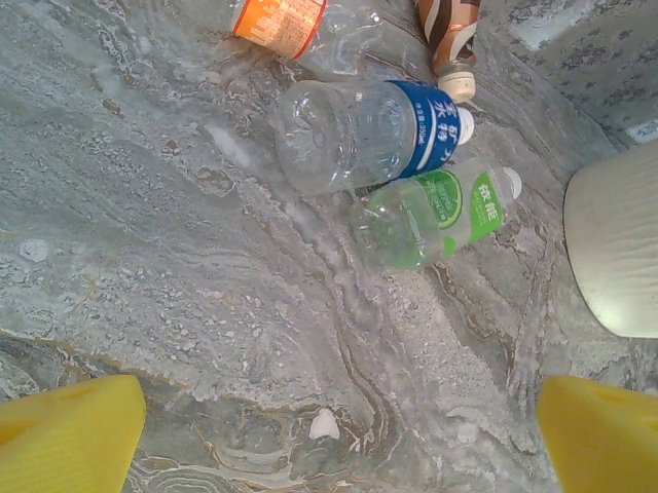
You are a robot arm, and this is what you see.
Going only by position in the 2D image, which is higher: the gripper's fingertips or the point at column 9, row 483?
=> The gripper's fingertips are higher in the 2D image.
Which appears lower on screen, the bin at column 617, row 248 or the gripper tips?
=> In the camera image, the gripper tips appear lower than the bin at column 617, row 248.
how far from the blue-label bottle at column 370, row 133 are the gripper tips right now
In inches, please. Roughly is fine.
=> Distance is 7 inches.
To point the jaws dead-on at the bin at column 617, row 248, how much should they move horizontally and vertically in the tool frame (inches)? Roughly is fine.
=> Move 11 inches right and 4 inches down.
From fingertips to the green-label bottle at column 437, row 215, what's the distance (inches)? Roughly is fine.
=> I estimate 7 inches.
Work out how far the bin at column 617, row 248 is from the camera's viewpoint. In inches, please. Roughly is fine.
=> I'd say 16 inches.
